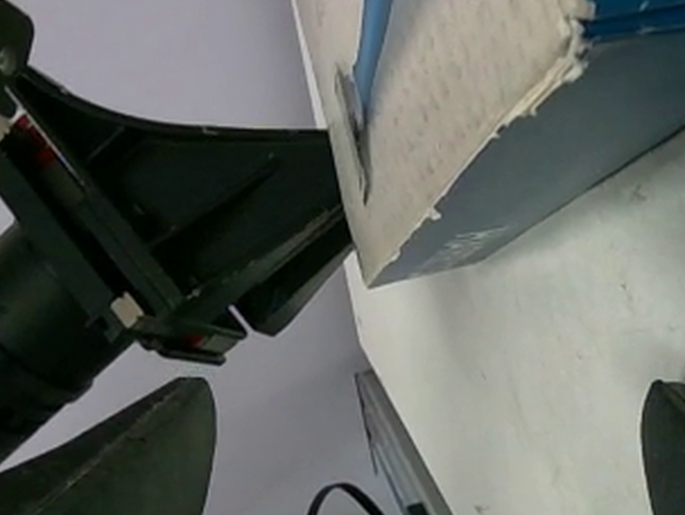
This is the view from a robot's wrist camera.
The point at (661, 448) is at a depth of 5.2 inches.
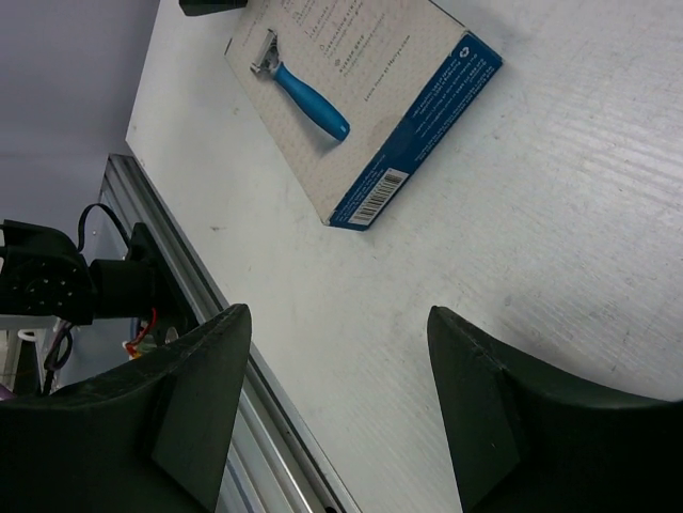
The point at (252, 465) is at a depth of 12.3 inches.
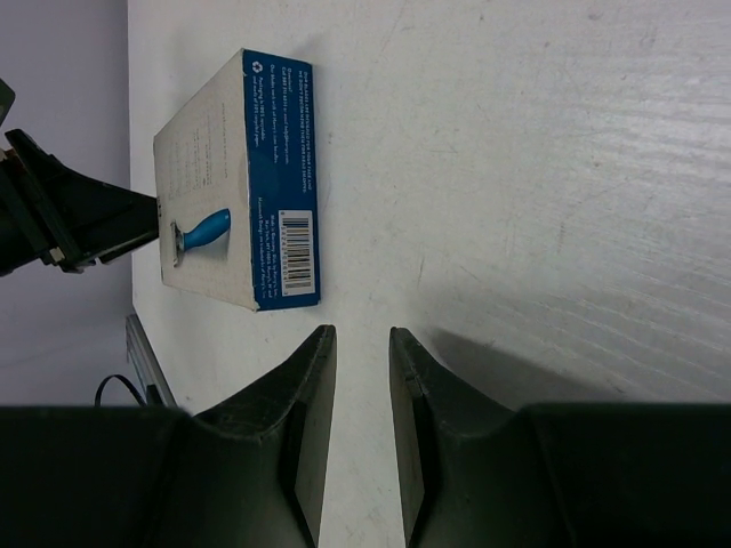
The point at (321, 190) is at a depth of 8.2 inches.
